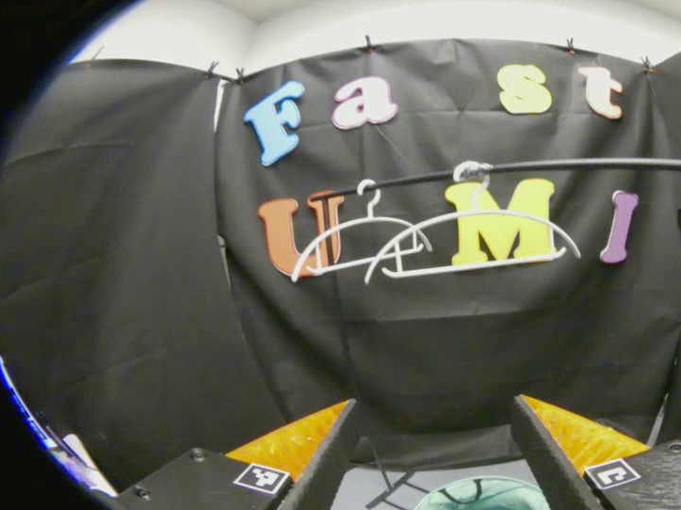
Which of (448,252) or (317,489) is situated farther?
(448,252)

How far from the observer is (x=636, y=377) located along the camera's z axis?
0.56 meters

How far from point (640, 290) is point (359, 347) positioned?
907 mm

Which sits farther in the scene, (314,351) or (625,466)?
(314,351)

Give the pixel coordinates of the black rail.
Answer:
(588, 165)

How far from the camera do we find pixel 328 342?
950mm

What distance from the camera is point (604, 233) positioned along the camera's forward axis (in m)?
0.60

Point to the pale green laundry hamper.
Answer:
(428, 509)

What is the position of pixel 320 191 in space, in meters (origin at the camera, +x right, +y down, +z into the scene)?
(-0.069, -0.221, 0.921)

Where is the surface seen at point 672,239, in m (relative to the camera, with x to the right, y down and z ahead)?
(0.924, -0.081, 0.459)

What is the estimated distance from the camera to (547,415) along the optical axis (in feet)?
0.30

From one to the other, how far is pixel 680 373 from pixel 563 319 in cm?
61.9

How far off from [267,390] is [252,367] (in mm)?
117

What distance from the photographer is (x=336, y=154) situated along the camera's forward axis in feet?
2.96

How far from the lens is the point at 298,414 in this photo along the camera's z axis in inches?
40.89

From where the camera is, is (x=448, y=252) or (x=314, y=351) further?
(x=314, y=351)

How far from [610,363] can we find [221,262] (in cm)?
134.4

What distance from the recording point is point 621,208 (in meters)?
0.56

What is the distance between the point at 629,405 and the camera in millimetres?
577
